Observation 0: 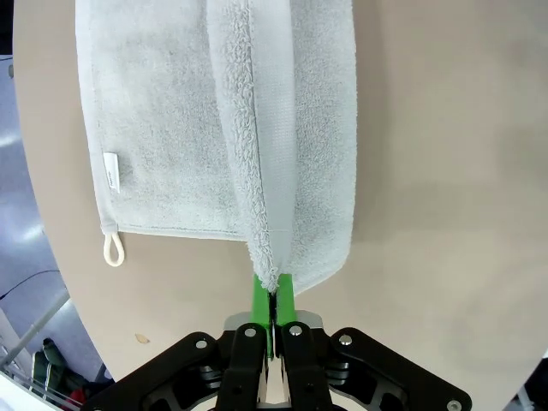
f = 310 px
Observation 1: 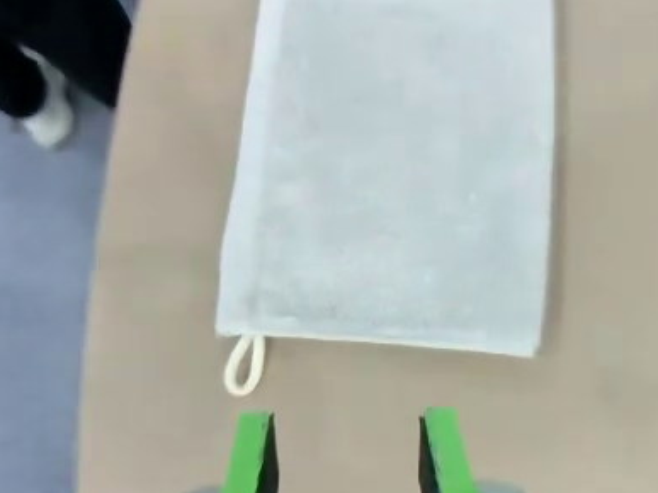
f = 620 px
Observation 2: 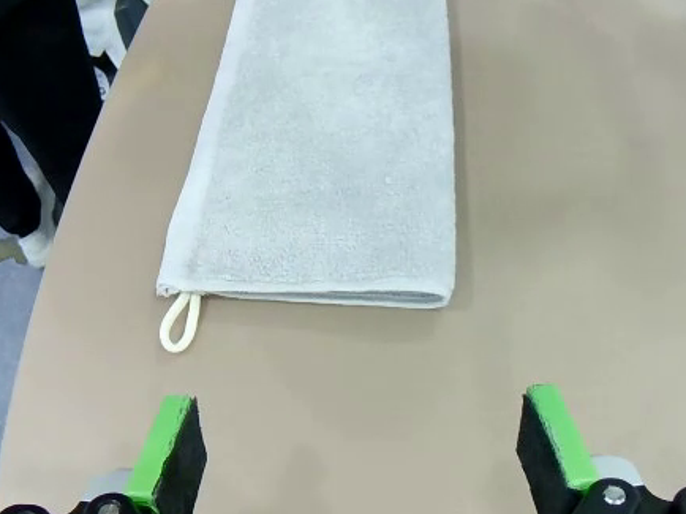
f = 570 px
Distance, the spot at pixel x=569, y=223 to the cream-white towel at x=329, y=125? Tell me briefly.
Around 0.174m.
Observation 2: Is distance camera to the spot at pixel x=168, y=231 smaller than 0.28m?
no
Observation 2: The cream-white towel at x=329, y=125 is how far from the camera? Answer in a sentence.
Its depth is about 0.389m.
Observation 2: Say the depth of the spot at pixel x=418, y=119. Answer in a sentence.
The camera is 0.388m from the spot at pixel x=418, y=119.
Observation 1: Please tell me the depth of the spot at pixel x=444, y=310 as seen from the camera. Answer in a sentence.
Its depth is about 0.321m.
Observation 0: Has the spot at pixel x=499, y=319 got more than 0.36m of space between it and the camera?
no
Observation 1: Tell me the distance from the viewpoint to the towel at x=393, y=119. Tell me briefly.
Approximately 0.339m.
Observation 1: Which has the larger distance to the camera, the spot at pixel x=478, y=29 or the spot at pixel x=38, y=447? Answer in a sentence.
The more distant is the spot at pixel x=38, y=447.
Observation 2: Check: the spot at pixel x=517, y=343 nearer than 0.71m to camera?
yes
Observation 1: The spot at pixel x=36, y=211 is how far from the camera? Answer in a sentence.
The depth is 1.414m.
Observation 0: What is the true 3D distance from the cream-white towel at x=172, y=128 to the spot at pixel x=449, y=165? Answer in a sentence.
I'd say 0.198m.
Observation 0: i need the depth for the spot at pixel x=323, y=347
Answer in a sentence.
The camera is 0.103m from the spot at pixel x=323, y=347.
